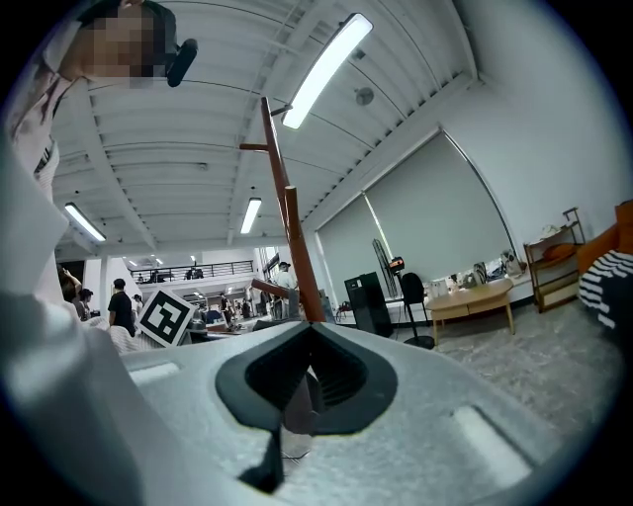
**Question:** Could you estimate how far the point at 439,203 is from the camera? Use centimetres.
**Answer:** 174.5

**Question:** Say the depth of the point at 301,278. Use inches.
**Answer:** 10.0

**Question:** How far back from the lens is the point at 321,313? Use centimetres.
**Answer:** 23.8

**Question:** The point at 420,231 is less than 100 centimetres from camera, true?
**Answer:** No

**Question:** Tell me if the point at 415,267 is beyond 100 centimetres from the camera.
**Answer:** Yes

